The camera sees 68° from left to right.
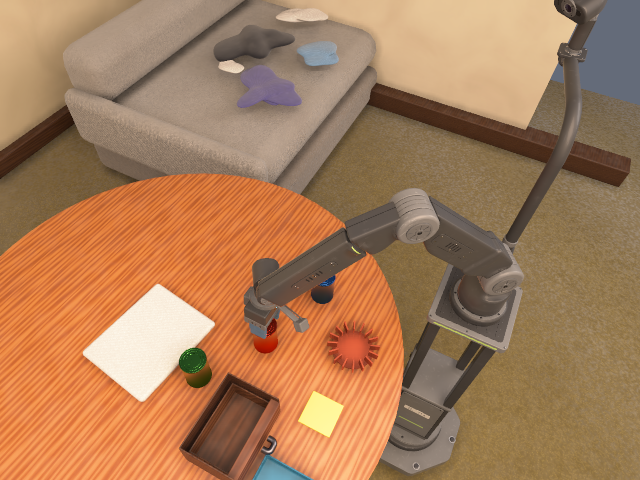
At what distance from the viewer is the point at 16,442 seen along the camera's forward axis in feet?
3.354

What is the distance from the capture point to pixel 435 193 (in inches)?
103.63

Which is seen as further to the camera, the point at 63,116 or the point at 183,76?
the point at 63,116

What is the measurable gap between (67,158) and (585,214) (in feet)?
9.540

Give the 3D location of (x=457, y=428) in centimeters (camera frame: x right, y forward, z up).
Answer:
(52.4, 179.8, -71.9)

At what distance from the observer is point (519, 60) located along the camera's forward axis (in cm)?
256.0

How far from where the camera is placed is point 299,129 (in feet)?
7.580

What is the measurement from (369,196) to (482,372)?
1084 millimetres

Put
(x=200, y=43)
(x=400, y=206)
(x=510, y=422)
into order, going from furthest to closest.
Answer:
(x=200, y=43)
(x=510, y=422)
(x=400, y=206)

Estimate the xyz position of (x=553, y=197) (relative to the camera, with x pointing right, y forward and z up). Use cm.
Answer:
(131.4, 265.3, 23.9)

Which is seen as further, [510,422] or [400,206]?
[510,422]

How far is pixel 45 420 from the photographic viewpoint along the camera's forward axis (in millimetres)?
1053

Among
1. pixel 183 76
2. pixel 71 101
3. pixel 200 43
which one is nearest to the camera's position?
pixel 71 101

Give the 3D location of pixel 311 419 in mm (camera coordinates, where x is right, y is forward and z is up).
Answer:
(-19, 1074, -409)

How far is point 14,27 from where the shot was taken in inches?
93.37

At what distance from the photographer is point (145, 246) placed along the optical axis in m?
1.361

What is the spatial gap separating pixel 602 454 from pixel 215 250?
1.655 m

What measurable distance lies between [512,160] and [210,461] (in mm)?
2485

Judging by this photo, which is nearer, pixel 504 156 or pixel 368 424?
pixel 368 424

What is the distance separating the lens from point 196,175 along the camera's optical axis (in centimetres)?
154.8

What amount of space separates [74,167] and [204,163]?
3.390 feet

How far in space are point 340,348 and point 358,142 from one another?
1905 millimetres

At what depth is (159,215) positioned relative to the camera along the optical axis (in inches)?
56.51
